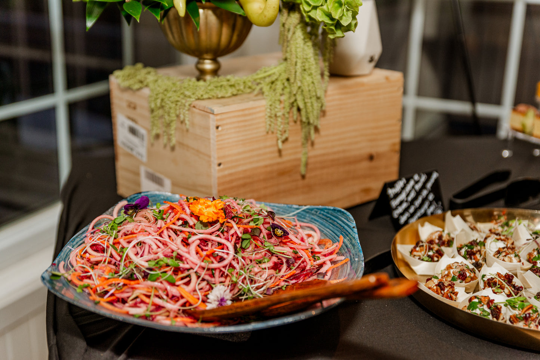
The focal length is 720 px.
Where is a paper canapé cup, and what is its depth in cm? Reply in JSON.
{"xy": [458, 260], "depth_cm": 95.4}
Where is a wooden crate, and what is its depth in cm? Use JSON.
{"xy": [256, 153], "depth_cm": 112.7}
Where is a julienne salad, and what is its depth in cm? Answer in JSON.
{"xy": [195, 256], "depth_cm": 84.0}
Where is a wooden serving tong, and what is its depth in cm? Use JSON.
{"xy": [312, 297], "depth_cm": 76.7}
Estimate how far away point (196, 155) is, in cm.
111.3
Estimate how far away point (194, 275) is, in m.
0.831
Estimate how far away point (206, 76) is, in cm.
118.5
